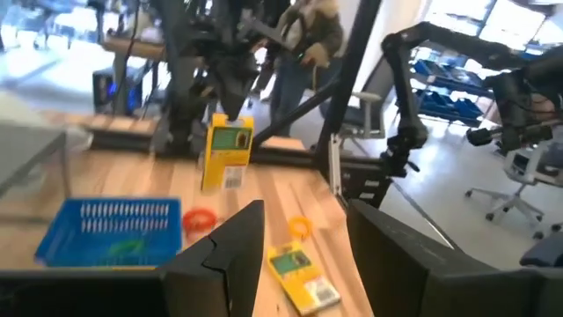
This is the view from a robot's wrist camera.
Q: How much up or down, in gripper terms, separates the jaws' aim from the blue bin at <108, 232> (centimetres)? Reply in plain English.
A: Should be 18.8 cm down.
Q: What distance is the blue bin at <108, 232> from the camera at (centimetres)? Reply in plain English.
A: The camera is 42.1 cm from the blue bin at <108, 232>.
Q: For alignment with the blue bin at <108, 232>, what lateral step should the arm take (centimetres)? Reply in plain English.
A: 27.2 cm left, more or less.
